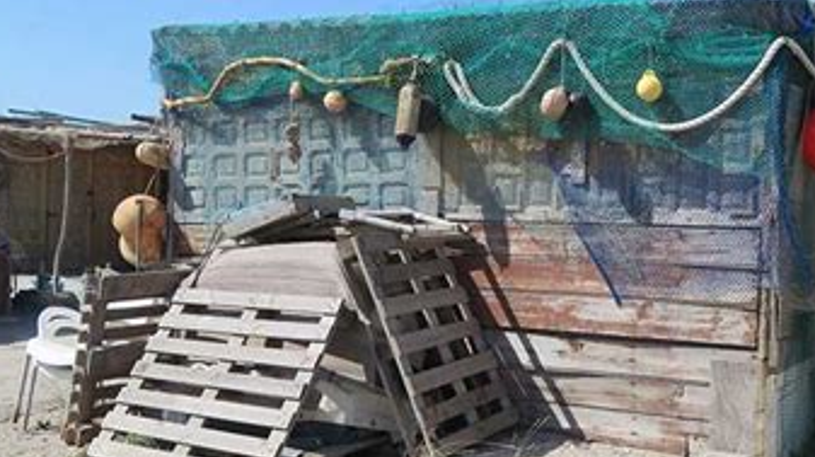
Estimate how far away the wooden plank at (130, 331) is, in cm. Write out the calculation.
Edges: (103, 332), (156, 329)
Physical size ≈ 37.0 cm
Size in pixels = √((156 − 103)² + (332 − 329)²) = 53 px
Focal length ≈ 1080 px
Distance = focal length × physical size / size in pixels = 1080 × 37.0 / 53 = 754.0 cm
